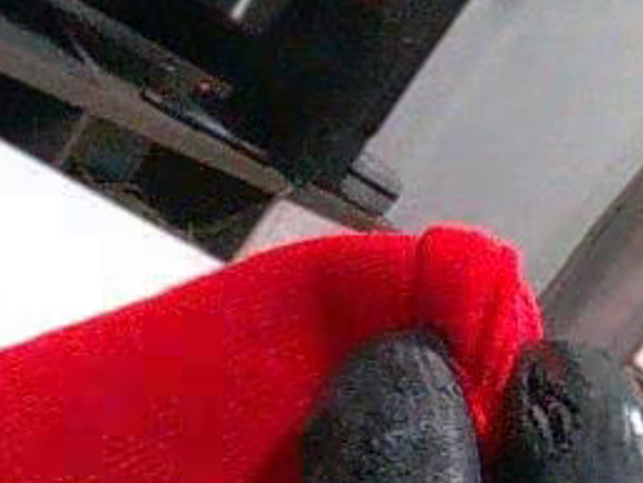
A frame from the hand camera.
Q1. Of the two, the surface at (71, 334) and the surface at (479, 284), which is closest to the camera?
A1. surface at (479, 284)

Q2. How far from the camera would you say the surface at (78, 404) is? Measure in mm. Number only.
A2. 126

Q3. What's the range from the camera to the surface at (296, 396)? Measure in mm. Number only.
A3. 107

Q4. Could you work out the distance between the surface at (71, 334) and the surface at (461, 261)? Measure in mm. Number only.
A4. 57

